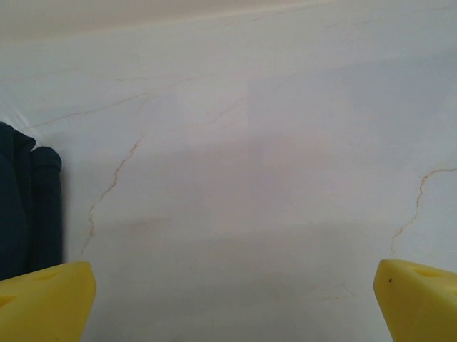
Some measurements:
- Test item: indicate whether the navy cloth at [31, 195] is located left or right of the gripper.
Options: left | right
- left
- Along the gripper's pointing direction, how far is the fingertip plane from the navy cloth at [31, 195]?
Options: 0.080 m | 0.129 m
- 0.080 m
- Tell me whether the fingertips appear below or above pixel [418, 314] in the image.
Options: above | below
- above
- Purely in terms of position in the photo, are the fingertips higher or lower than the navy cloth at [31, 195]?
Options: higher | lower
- lower
